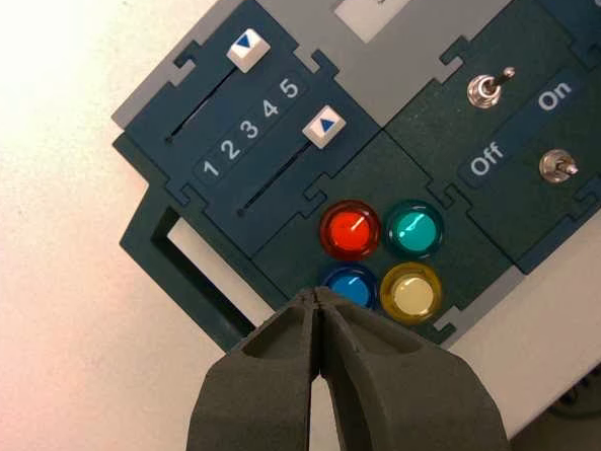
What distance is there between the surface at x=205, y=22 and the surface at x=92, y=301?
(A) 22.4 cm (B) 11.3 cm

A

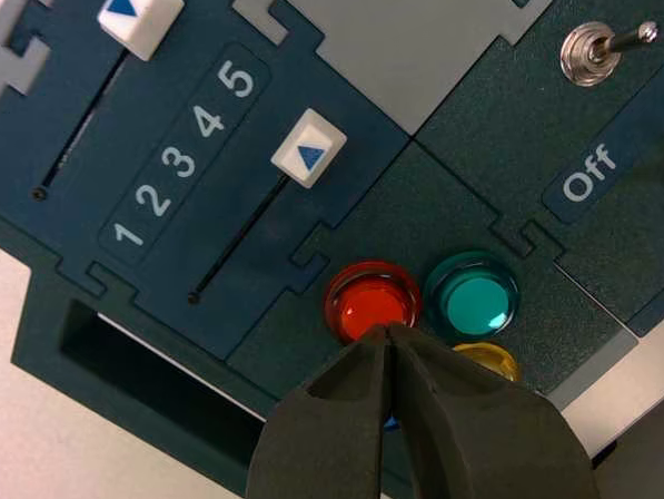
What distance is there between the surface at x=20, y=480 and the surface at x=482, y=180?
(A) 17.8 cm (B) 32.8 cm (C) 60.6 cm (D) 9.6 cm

B

